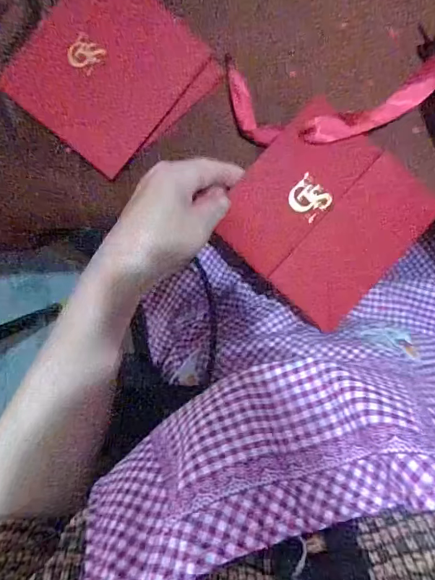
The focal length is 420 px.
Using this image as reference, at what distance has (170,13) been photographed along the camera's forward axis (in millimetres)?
364

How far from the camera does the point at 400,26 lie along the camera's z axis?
0.34 meters

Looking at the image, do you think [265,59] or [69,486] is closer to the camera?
[69,486]

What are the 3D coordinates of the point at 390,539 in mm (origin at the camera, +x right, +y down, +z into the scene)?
(75, 108, 186)

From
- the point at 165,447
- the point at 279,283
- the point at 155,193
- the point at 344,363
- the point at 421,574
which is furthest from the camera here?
the point at 279,283

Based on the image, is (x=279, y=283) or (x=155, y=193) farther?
(x=279, y=283)

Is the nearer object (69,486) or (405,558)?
(405,558)

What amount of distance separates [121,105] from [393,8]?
0.24 meters

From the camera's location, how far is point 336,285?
35.0cm

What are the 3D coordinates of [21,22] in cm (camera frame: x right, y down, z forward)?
(-18.0, -24.5, 38.5)

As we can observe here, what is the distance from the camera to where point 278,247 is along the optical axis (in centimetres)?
34.4

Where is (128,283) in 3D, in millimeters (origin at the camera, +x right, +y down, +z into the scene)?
(-57, -4, 275)

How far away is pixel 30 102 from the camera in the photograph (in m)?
0.38

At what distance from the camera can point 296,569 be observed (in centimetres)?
17.9

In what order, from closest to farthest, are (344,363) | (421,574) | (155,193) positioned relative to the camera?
(421,574) < (155,193) < (344,363)

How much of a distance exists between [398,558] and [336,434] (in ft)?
0.19

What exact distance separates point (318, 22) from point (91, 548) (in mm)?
409

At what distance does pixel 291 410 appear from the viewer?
23.2 cm

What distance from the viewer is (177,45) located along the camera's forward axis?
363 millimetres

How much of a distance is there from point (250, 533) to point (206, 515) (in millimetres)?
20

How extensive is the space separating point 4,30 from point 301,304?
367 millimetres

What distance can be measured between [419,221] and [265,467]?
0.24 meters

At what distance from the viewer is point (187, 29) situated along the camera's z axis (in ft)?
1.19
